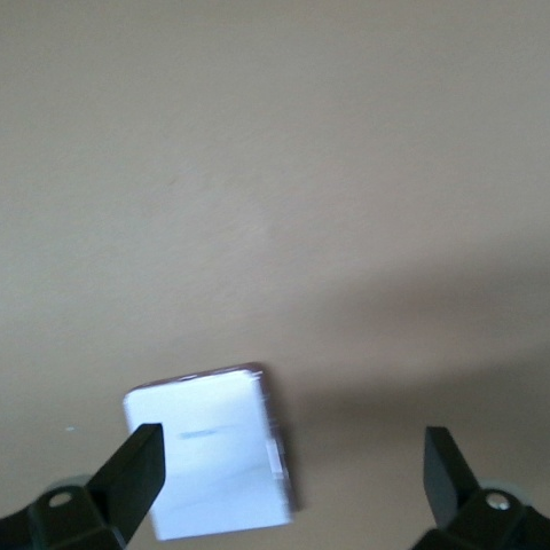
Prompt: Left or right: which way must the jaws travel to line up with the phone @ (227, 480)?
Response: left

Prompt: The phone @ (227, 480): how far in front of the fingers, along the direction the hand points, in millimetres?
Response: 61 millimetres

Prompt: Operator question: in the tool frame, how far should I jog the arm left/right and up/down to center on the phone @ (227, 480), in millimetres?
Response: 41 millimetres to the left / 54 millimetres down

